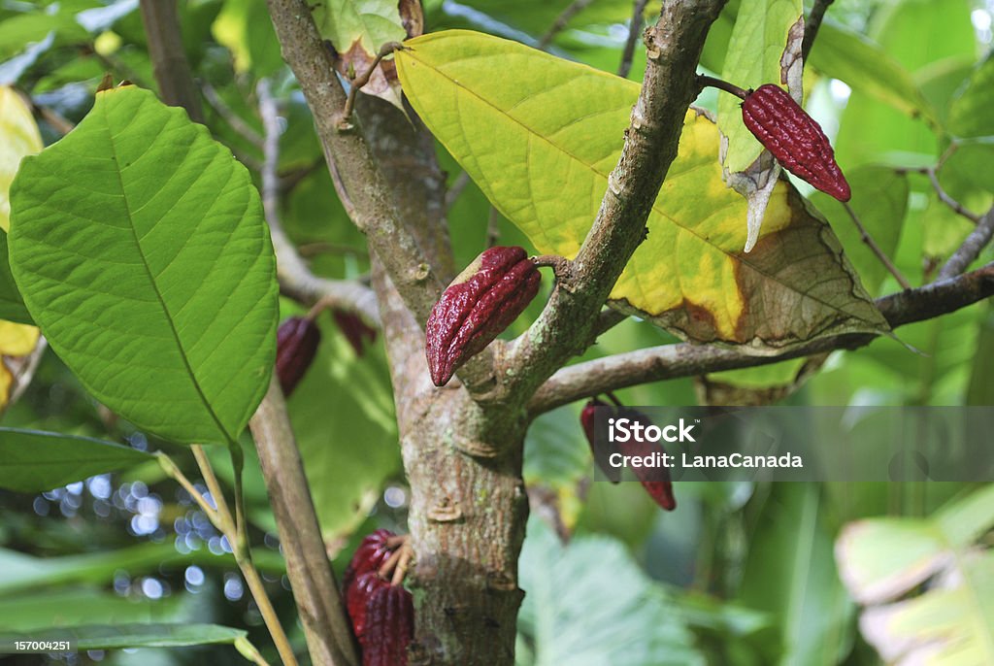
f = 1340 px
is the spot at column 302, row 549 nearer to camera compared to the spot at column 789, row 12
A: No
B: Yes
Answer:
A: No
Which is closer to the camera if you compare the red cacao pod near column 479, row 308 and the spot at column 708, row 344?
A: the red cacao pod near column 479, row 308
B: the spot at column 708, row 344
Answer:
A: the red cacao pod near column 479, row 308
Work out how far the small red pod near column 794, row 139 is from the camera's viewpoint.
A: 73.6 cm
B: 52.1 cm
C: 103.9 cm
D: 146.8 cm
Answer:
C: 103.9 cm
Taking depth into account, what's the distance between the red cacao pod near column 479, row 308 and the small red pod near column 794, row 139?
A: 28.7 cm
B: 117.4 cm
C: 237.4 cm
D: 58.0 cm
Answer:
A: 28.7 cm
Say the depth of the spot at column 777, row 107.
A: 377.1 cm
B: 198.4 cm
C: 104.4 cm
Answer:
C: 104.4 cm
